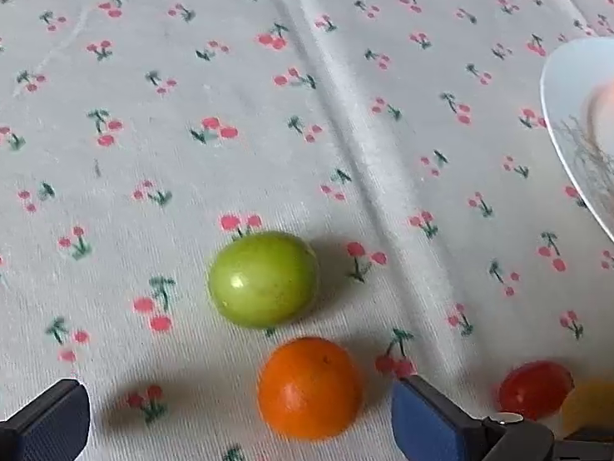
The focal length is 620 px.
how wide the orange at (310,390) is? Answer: Best guess: 28 mm.
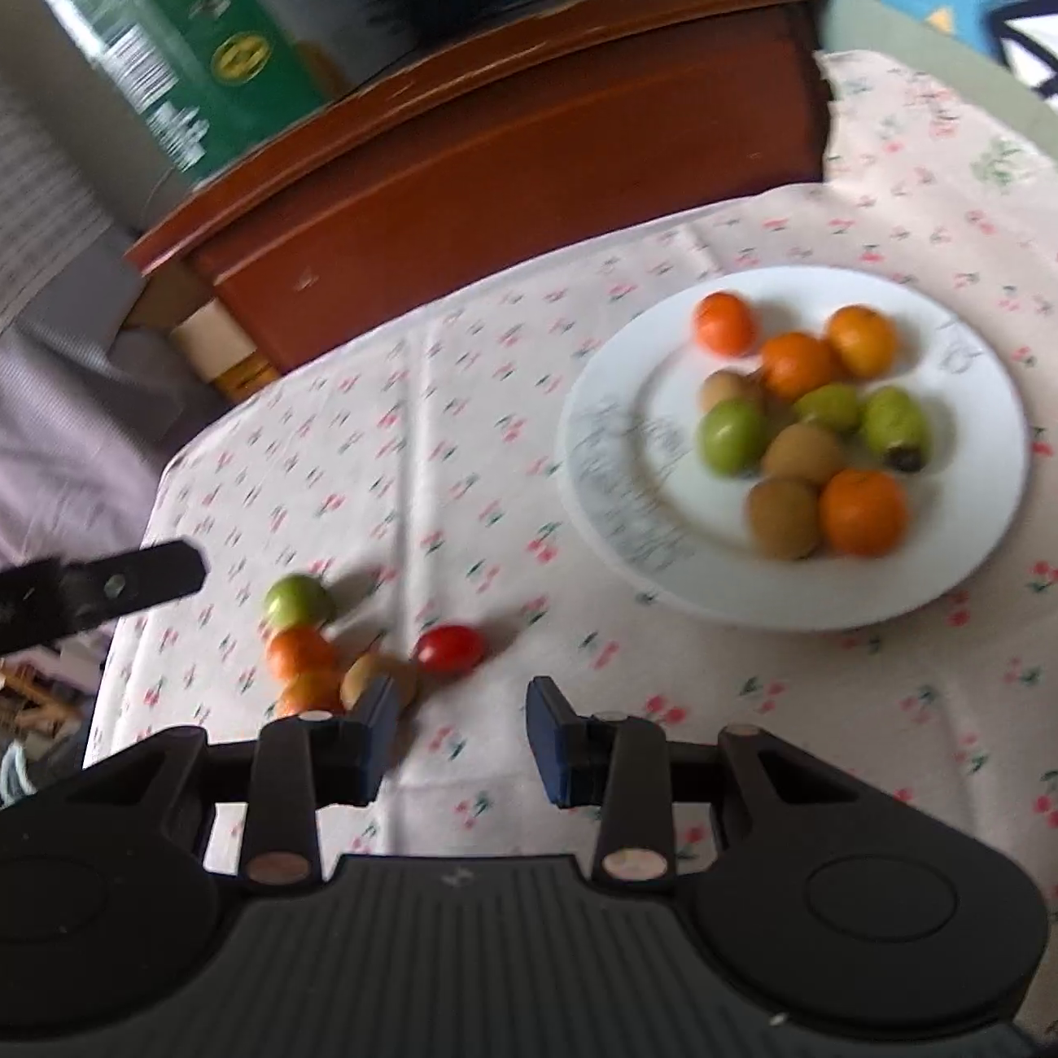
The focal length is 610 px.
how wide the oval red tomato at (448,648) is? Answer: Best guess: 19 mm.
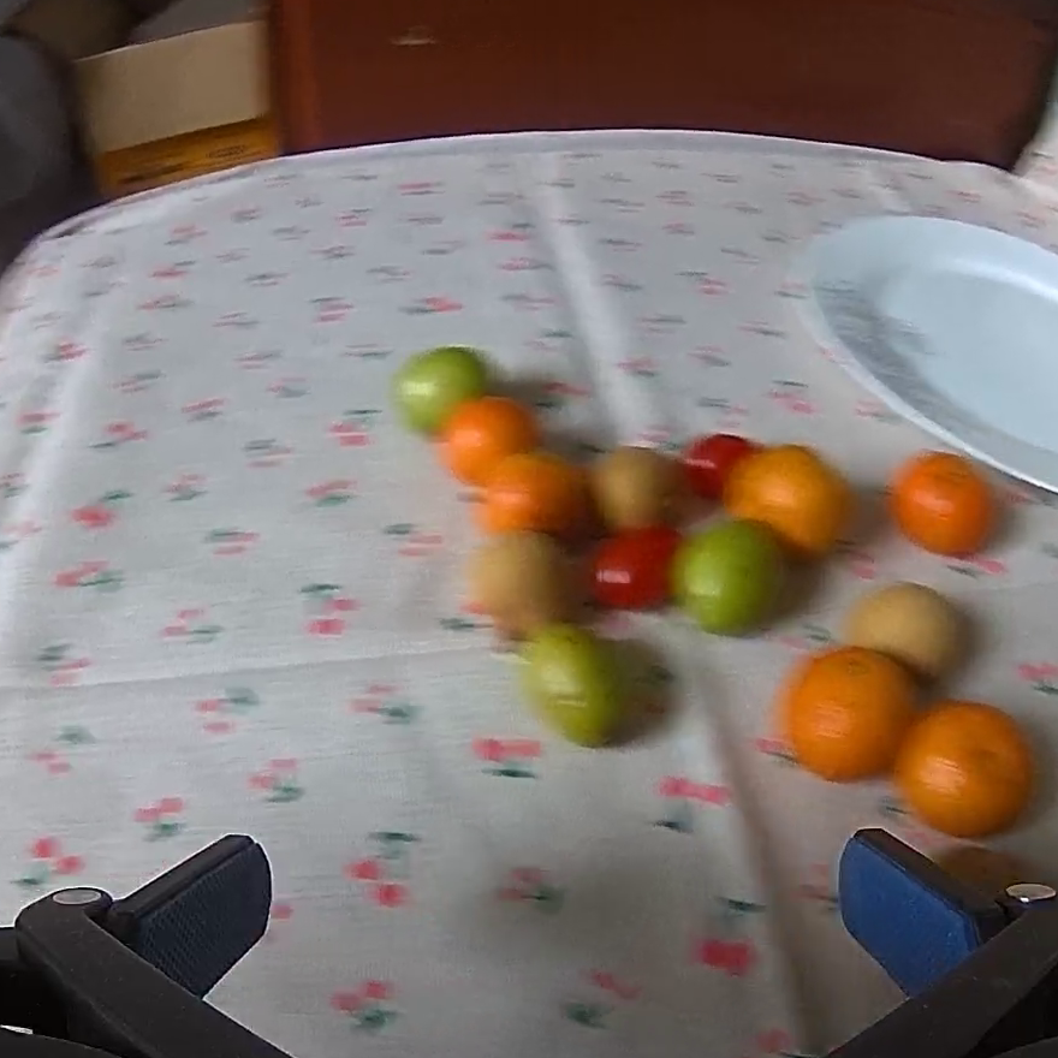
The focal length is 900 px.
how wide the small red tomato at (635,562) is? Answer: Best guess: 20 mm.
